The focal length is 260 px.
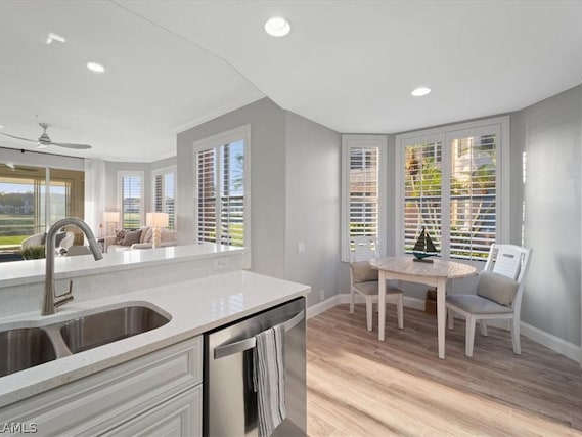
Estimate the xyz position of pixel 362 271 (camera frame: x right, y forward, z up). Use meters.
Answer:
(0.88, 3.26, -0.66)

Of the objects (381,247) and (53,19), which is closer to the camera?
(53,19)

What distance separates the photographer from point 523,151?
297cm

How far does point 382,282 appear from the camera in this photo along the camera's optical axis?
109 inches

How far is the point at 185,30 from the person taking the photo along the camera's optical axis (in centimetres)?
174

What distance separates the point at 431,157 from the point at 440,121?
462mm

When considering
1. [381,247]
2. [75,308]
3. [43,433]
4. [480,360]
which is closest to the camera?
[43,433]

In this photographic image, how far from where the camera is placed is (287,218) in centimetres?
308

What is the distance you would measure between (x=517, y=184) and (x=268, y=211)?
2886 millimetres

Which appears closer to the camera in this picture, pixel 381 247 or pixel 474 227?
pixel 474 227

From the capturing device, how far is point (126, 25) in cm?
205

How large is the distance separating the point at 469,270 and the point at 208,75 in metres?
3.36

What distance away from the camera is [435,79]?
7.66ft

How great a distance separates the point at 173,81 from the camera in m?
3.00

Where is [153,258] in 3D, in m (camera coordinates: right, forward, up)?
(-0.79, 1.53, -0.23)

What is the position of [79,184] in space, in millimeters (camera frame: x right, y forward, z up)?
(-5754, 7187, 917)

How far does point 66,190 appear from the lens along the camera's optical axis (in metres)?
7.02

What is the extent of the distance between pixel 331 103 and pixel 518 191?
2.35 metres

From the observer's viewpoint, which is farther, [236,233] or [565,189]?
[236,233]

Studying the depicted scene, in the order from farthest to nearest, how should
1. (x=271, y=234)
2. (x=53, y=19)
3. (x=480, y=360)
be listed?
(x=271, y=234), (x=480, y=360), (x=53, y=19)

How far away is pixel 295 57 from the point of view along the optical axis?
6.69ft

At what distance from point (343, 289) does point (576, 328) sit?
2.37 meters

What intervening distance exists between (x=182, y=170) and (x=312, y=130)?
2583mm
